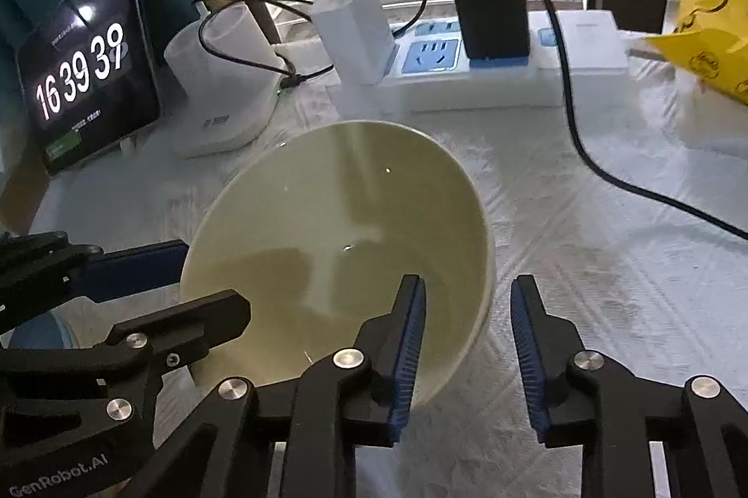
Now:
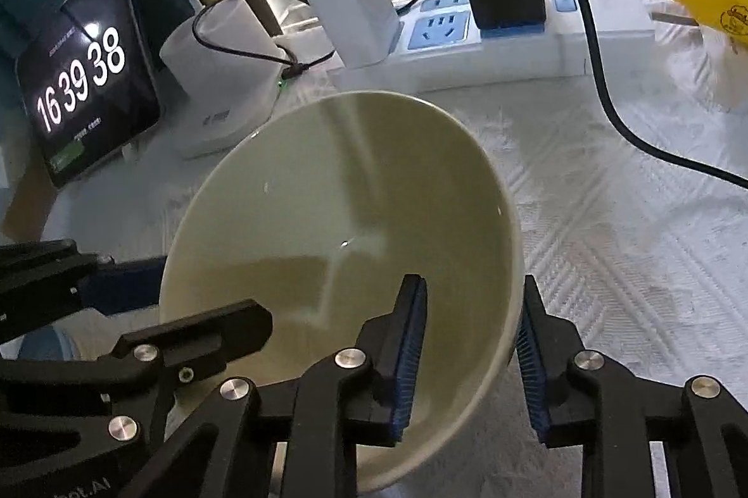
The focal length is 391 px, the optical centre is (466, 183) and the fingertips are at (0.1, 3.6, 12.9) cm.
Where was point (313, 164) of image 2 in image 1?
[315, 180]
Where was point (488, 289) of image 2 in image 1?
[467, 295]
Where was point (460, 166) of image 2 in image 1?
[448, 188]
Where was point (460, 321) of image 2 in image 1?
[442, 322]
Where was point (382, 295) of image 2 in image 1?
[379, 295]
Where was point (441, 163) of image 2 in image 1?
[432, 184]
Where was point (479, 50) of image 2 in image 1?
[467, 78]
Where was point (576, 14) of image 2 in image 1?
[556, 52]
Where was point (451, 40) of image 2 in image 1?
[442, 67]
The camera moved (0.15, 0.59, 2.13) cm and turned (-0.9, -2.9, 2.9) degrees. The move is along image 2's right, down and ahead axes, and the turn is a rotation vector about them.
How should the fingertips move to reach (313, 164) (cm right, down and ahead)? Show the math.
Match in image 1: (315, 180)
Lens distortion: small
Corrected for the turn = (315, 180) rotated by (0.9, 2.9, -2.9) degrees = (337, 181)
Parallax in x = 337 - 313 = 24 px
Pixels from centre = 337 - 466 = -129 px
Depth = (focal length × move right - pixels from centre × move ahead) / parallax = (391 × 0.15 - (-129) × 2.13) / 24 = (58.65 - (-274.77)) / 24 = 333.42 / 24 = 13.9 cm
Right of the camera ≈ -5.8 cm
Down from the camera ≈ -0.7 cm
Offset = (right, down, depth) - fingertips = (-5.8, -0.7, 13.9) - (0.1, 3.6, 12.9) = (-5.9, -4.3, 1.0) cm
If I closed now, would that point be between the fingertips? no
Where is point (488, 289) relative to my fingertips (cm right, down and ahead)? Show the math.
Match in image 1: (467, 295)
Lens distortion: small
Corrected for the turn = (467, 295) rotated by (0.9, 2.9, -2.9) degrees = (492, 288)
Parallax in x = 492 - 488 = 4 px, too small to triangulate
Depth by eye ≈ 11.5 cm
Right of the camera = (x - centre x) × depth / focal length = (488 - 466) × 11.5 / 391 = 0.6 cm
Down from the camera = (y - centre y) × depth / focal length = (289 - 183) × 11.5 / 391 = 3.1 cm
Offset = (right, down, depth) - fingertips = (0.6, 3.1, 11.5) - (0.1, 3.6, 12.9) = (0.5, -0.5, -1.4) cm
If I closed now, would that point be between the fingertips? yes
